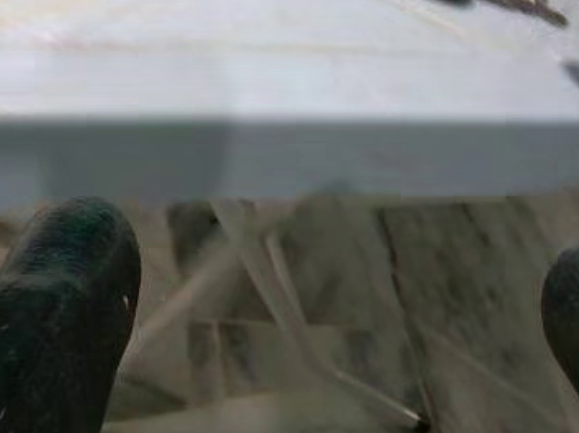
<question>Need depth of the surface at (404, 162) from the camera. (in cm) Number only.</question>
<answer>22.3</answer>
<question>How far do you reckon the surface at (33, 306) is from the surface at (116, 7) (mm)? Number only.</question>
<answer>169</answer>
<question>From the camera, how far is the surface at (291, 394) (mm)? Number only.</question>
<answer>902</answer>
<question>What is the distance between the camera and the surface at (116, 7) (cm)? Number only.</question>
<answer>21.7</answer>
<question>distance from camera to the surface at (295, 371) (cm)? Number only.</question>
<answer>91.8</answer>
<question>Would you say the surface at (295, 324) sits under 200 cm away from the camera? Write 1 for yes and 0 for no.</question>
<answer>1</answer>
